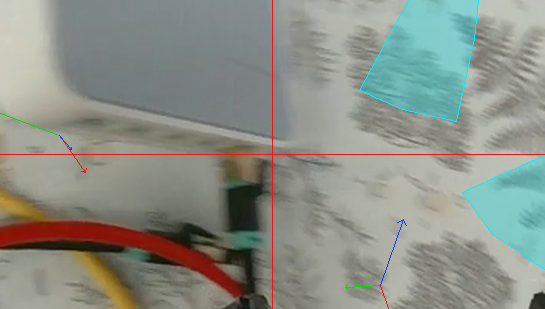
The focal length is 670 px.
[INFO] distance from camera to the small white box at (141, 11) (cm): 19.5
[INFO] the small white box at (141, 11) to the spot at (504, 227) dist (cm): 18.6
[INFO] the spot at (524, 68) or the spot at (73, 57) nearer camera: spot at (73, 57)
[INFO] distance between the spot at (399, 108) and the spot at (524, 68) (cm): 7.8
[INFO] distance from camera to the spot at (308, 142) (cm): 27.1
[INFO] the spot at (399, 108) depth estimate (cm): 28.9
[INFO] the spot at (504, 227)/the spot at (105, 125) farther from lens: spot at (504, 227)
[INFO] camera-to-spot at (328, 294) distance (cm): 25.9
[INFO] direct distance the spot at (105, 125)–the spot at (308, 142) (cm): 10.0
